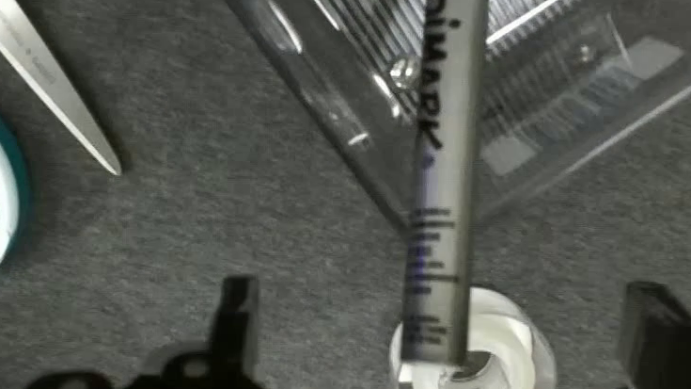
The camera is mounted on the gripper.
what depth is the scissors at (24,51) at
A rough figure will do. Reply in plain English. Depth: 211mm.
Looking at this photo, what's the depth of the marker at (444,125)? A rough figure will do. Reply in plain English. It's 151mm away.
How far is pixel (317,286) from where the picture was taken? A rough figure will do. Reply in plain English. 250mm from the camera.
